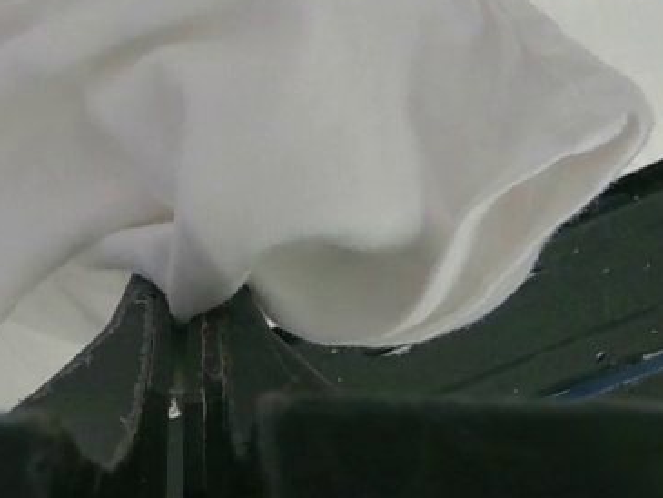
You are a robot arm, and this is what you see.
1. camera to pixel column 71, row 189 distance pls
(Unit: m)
I'd say 0.169 m.
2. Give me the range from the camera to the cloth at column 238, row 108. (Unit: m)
I'd estimate 0.151 m.
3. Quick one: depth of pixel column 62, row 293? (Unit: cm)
Roughly 19.5 cm.
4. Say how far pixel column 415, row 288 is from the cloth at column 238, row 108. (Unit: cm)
Best guess: 5.2 cm.
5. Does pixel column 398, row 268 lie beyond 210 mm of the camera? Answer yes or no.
no
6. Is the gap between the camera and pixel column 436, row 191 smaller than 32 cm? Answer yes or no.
yes
